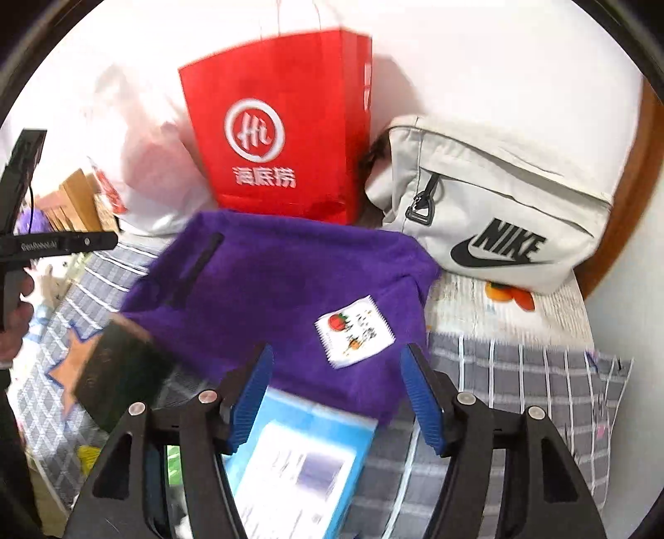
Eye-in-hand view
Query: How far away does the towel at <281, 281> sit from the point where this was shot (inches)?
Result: Roughly 12.0 in.
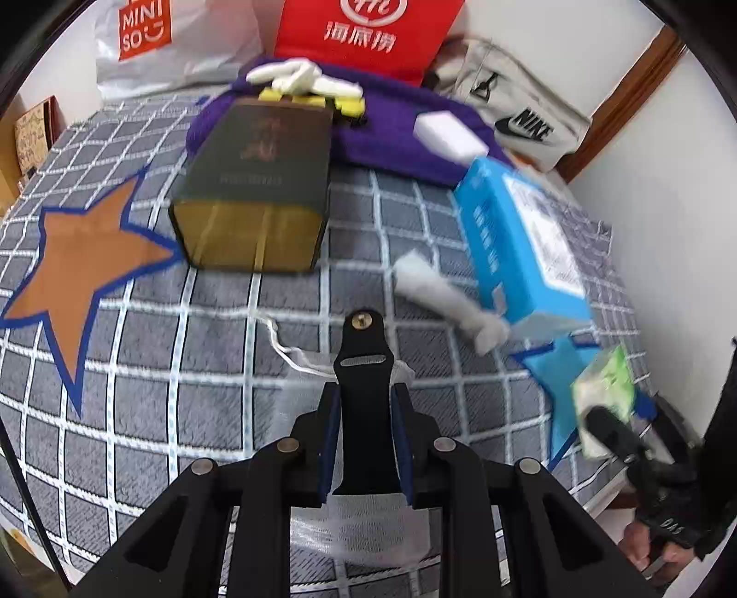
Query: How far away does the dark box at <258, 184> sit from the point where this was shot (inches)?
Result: Roughly 4.5 in.
